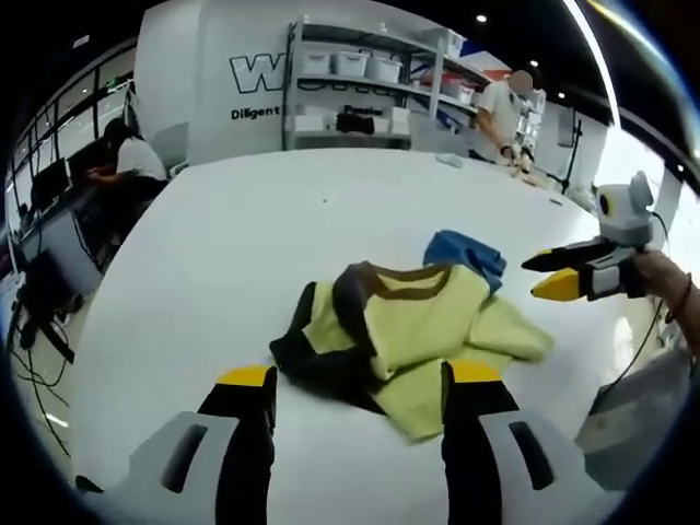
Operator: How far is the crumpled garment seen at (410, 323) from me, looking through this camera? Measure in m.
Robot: 0.225
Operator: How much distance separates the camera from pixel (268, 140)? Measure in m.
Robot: 2.151
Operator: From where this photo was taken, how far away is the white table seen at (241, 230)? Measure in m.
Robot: 0.373
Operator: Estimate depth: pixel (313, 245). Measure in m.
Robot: 0.352
